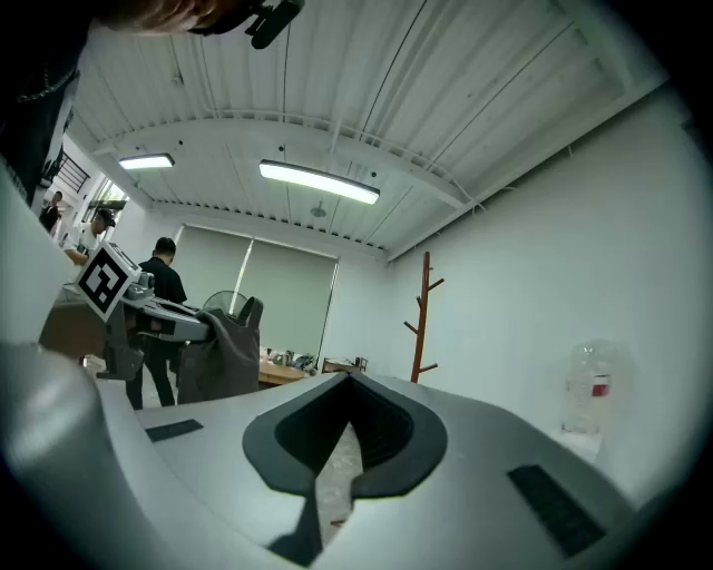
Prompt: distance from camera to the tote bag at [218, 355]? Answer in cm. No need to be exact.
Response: 19 centimeters

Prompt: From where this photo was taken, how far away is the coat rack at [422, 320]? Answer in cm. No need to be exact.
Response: 75 centimeters

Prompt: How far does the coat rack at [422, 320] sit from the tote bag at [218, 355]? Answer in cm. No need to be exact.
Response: 76 centimeters

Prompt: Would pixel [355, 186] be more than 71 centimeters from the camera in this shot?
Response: yes

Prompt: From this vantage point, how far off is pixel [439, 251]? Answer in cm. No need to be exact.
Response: 210 centimeters

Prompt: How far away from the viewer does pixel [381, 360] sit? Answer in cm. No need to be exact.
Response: 281 centimeters

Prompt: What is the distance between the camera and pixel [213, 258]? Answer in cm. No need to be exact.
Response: 254 centimeters

